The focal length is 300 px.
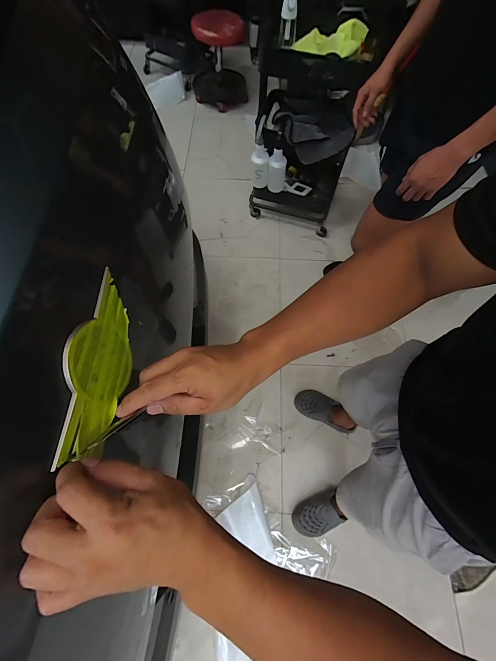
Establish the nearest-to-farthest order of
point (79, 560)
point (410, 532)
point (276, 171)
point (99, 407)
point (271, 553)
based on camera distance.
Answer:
point (79, 560), point (99, 407), point (410, 532), point (271, 553), point (276, 171)

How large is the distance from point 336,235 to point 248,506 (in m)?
1.339

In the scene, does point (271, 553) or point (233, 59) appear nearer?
point (271, 553)

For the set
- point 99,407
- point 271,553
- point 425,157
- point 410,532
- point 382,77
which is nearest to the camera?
point 99,407

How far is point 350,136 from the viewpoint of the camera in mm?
1197

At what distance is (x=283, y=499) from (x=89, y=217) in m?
1.136

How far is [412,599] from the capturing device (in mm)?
1004

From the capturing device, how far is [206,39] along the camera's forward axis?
5.925ft

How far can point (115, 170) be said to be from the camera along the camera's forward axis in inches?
27.96

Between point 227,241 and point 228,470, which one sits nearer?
point 228,470

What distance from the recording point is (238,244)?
158.9cm

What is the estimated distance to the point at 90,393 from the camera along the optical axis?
260mm

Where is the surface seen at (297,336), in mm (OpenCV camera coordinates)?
(53, 8, 323)

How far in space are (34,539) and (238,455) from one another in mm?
1033

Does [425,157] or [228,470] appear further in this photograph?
[228,470]

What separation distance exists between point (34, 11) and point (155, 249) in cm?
46.9

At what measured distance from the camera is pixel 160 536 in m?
0.201

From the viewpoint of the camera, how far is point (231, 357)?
12.01 inches

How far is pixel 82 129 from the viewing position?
0.652 m

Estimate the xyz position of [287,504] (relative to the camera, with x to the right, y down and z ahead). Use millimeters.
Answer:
(147, 663, 1108)

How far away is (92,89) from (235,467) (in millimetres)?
1179

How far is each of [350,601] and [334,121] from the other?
145.6 cm

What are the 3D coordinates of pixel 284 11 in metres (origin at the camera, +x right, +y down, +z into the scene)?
(0.116, -1.028, 0.985)
